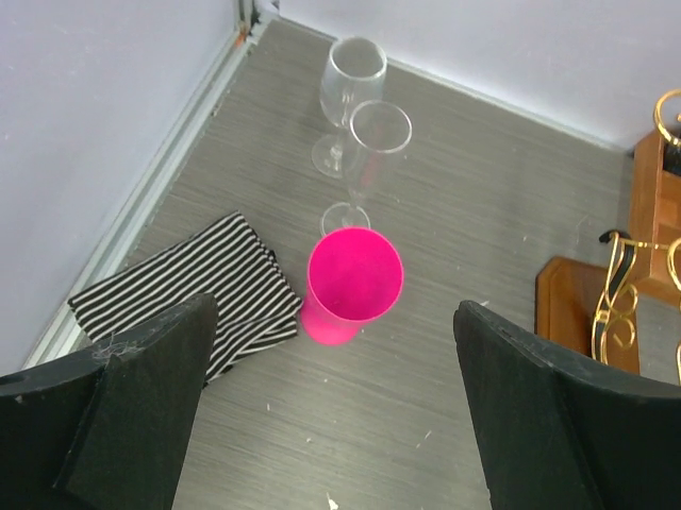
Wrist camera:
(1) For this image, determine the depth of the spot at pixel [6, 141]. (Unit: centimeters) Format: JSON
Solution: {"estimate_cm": 35.2}
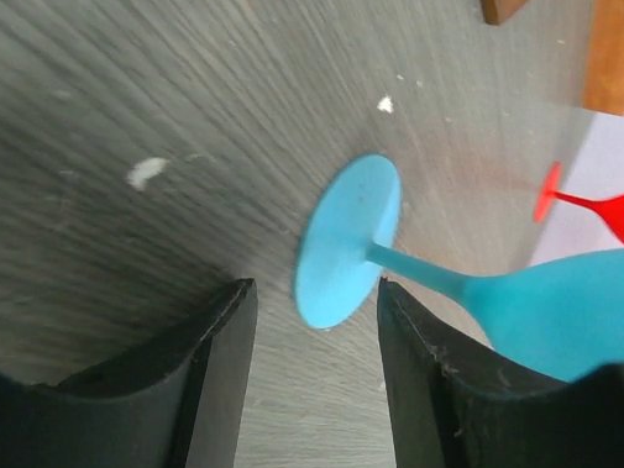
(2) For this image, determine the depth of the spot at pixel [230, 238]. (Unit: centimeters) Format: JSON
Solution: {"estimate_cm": 14.1}
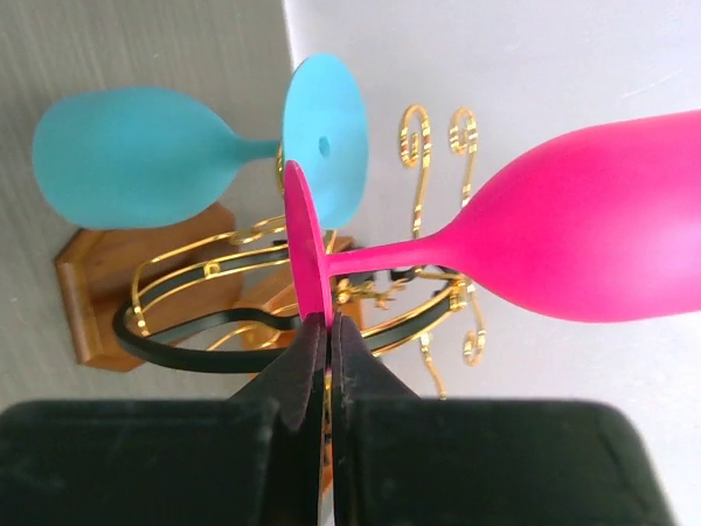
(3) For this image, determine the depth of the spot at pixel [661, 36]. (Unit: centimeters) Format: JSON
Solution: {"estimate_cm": 50.7}
